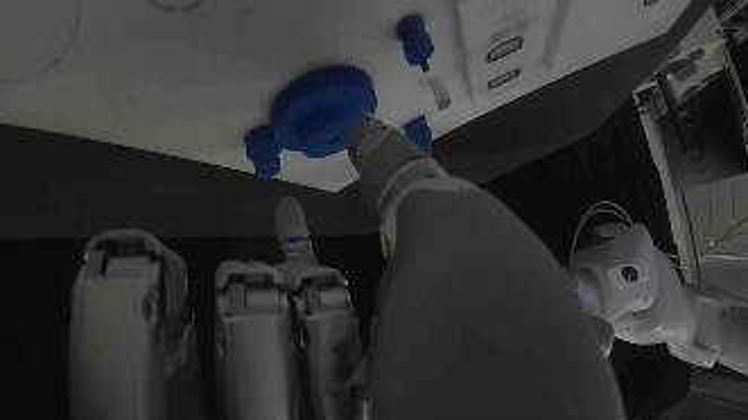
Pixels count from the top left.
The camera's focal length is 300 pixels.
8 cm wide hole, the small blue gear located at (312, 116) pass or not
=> Yes
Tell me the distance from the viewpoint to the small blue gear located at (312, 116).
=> The depth is 15.4 cm.
